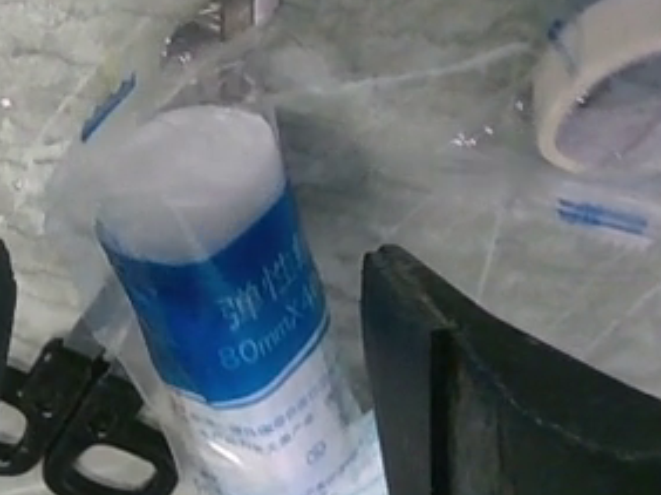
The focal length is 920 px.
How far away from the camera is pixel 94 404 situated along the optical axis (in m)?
0.209

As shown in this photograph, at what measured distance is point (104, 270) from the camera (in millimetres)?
188

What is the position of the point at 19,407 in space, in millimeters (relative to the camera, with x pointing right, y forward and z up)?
(-71, 210, -37)

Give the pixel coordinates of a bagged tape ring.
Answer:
(655,69)

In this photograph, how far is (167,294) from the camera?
14.5cm

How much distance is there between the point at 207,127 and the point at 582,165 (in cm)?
6.2

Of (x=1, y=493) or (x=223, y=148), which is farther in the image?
(x=1, y=493)

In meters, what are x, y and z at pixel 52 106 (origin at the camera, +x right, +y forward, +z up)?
(-0.051, 0.165, 0.026)

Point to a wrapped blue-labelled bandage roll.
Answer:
(240, 303)

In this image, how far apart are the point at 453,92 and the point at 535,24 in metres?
0.018

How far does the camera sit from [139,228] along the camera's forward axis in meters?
0.141

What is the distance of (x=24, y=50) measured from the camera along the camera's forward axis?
0.158 metres

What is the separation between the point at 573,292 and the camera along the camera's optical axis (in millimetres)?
189

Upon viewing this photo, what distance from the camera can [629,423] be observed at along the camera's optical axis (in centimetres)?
7.8

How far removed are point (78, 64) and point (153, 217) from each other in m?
0.039

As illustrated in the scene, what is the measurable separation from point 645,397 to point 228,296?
73 mm

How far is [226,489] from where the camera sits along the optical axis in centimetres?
18.2

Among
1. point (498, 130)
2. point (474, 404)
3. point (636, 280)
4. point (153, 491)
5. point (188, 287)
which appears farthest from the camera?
point (153, 491)

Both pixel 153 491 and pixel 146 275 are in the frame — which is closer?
pixel 146 275
